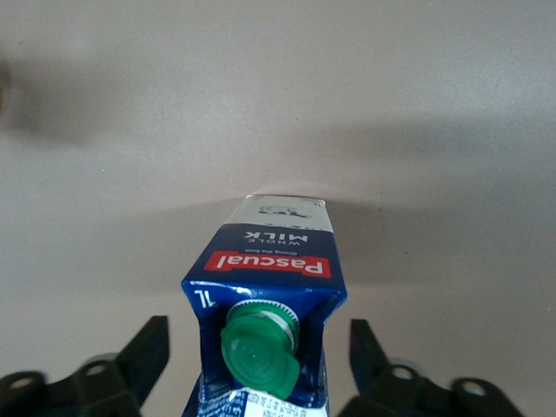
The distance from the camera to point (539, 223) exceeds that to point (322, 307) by 6.8 inches.
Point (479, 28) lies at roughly 10.9 inches from the camera.
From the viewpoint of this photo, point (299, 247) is 7.3 inches away.
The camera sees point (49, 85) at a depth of 12.1 inches.
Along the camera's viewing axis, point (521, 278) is 12.9 inches out.
